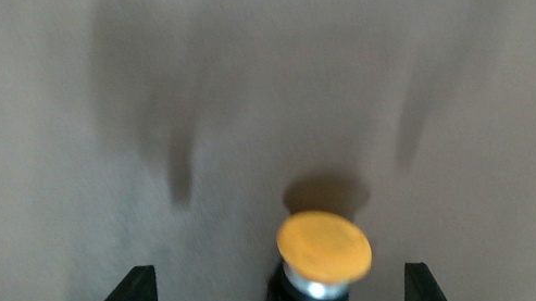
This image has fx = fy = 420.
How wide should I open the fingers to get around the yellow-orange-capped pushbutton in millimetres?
37 mm
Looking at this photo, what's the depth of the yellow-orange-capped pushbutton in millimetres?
168 mm
